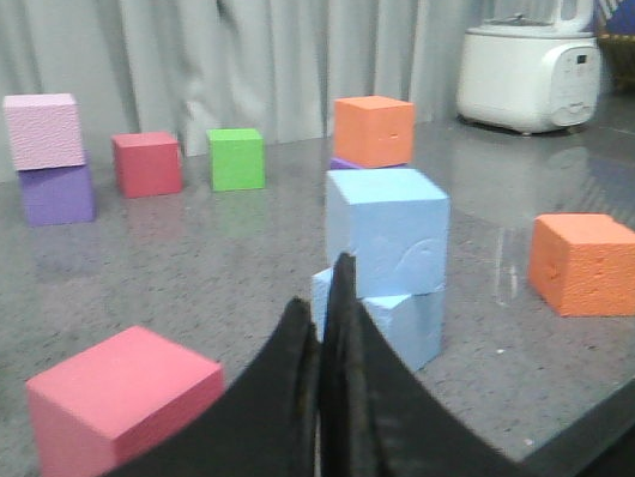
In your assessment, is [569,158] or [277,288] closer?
[277,288]

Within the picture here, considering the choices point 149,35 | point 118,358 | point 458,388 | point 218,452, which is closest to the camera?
point 218,452

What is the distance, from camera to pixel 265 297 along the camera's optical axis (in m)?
0.458

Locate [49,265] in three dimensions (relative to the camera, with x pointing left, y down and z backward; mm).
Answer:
(226, 22, -507)

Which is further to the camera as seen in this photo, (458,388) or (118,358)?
(458,388)

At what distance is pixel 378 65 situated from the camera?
99.4 cm

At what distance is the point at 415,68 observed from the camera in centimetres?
105.3

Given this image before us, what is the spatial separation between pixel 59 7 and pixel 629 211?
0.688 metres

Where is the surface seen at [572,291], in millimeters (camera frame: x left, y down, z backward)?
(-188, 39, -434)

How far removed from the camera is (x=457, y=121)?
43.68 inches

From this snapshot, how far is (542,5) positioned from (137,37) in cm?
71.5

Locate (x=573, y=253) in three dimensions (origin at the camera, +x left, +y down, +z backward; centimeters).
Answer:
(-18.4, 1.1, -42.1)

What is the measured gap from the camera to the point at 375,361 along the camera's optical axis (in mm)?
95

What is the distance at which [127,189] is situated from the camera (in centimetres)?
66.0

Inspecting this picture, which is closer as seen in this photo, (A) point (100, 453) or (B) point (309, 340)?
(B) point (309, 340)

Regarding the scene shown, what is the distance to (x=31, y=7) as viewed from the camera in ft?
2.149

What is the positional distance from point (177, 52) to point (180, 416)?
25.47 inches

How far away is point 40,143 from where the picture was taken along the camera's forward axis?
55.0 cm

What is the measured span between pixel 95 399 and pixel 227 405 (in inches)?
7.80

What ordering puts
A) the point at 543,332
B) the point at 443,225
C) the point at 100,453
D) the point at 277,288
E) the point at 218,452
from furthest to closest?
1. the point at 277,288
2. the point at 543,332
3. the point at 443,225
4. the point at 100,453
5. the point at 218,452

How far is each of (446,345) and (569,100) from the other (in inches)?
29.48

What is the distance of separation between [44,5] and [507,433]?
2.124ft

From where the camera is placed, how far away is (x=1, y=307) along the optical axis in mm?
441
